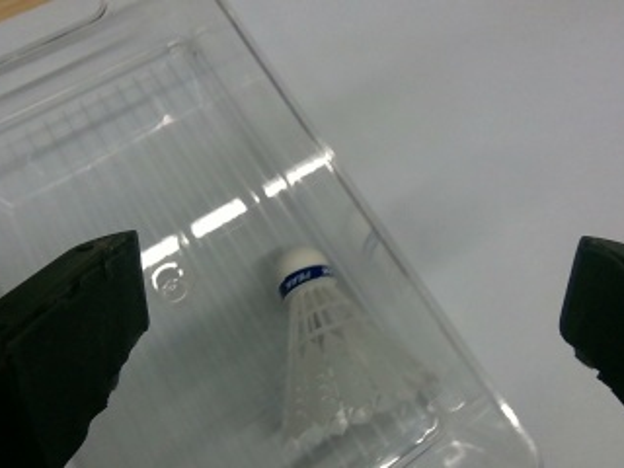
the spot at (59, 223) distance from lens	213 millimeters
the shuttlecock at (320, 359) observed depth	203 millimeters
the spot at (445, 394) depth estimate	201 millimeters
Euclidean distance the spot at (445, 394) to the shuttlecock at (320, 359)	62 millimeters
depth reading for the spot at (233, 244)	215 millimeters
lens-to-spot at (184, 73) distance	238 millimeters
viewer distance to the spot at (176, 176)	223 millimeters
